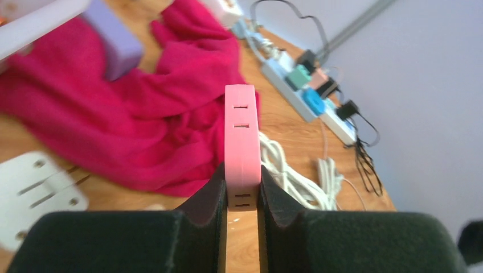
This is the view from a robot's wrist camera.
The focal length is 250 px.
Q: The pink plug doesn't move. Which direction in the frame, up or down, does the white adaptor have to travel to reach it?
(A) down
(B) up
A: (B) up
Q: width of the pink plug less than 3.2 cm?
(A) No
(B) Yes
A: (B) Yes
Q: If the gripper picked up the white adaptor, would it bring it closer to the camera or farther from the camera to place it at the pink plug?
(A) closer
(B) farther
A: (A) closer
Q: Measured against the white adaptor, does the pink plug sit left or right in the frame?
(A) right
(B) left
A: (A) right
